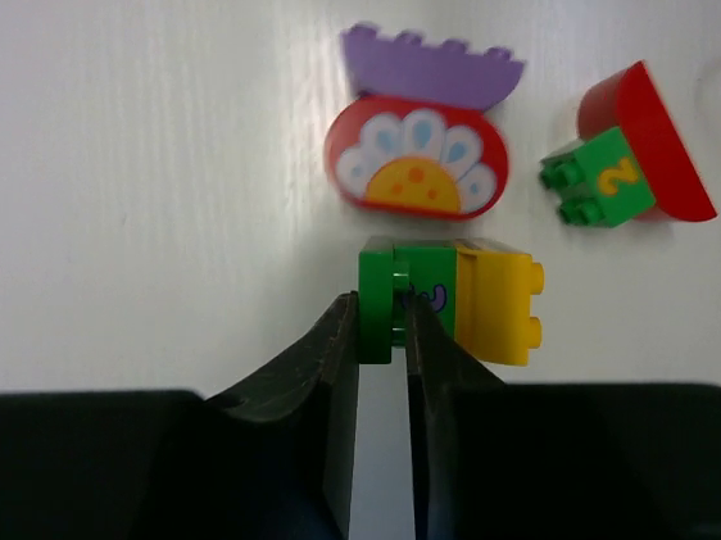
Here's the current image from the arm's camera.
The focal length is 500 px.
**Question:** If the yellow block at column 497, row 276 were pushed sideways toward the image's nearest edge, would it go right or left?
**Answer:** right

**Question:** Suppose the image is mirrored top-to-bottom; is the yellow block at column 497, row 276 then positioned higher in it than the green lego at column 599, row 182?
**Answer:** yes

